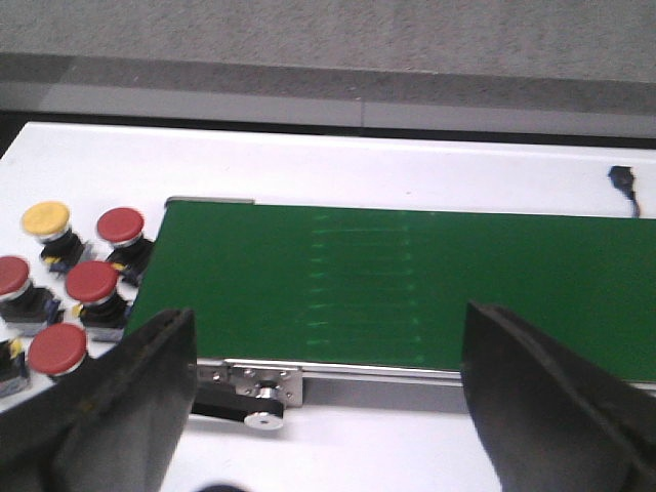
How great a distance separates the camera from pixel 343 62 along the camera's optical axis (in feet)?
1.774

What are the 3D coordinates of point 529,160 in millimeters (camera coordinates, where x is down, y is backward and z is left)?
(-72, -582, -231)

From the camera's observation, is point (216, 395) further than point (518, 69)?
No

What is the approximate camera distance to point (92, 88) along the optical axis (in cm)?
58.5

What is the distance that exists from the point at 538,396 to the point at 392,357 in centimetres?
27.1

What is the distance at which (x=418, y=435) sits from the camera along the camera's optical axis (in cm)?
38.1

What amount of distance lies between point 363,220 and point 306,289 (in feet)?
0.273

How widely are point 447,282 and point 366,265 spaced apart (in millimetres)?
64

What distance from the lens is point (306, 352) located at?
350 millimetres

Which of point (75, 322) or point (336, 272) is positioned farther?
point (75, 322)

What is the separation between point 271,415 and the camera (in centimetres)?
34.6

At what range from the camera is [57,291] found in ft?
1.500

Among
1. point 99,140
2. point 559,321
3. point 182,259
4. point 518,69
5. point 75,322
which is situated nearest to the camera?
point 559,321

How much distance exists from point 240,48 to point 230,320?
0.324 metres

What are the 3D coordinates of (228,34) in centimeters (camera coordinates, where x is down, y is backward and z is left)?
(-21.5, -57.4, 11.5)

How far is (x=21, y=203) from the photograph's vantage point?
527 mm

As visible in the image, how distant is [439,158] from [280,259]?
0.268 m

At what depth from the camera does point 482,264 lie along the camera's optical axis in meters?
0.399

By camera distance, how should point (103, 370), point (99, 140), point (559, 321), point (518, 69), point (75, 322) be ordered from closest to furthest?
1. point (103, 370)
2. point (559, 321)
3. point (75, 322)
4. point (518, 69)
5. point (99, 140)

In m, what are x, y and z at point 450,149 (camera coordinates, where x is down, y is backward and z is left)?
(-0.088, -0.594, -0.143)

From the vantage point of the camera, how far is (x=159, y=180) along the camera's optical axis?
1.809 ft

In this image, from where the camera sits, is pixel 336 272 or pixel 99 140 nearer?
pixel 336 272

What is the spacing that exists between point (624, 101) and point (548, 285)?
0.921ft
